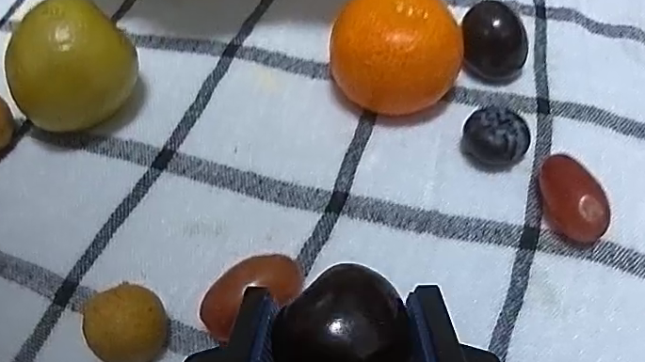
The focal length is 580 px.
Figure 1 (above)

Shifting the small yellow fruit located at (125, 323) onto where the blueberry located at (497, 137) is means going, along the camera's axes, 10.3 cm right, 4.7 cm up and 3.9 cm forward.
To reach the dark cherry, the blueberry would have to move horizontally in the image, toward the left.
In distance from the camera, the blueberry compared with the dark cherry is farther.
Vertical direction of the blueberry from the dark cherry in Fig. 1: up
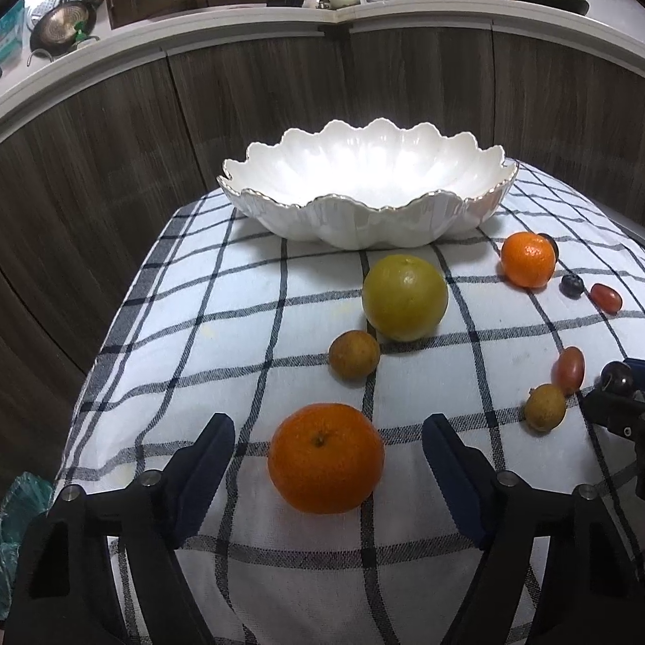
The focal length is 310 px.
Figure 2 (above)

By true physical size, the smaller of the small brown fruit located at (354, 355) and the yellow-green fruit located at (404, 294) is the small brown fruit.
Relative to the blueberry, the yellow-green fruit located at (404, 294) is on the left in the image.
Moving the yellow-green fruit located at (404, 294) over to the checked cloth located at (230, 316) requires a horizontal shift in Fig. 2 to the left.
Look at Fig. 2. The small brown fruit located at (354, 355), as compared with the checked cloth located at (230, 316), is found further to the right in the image.
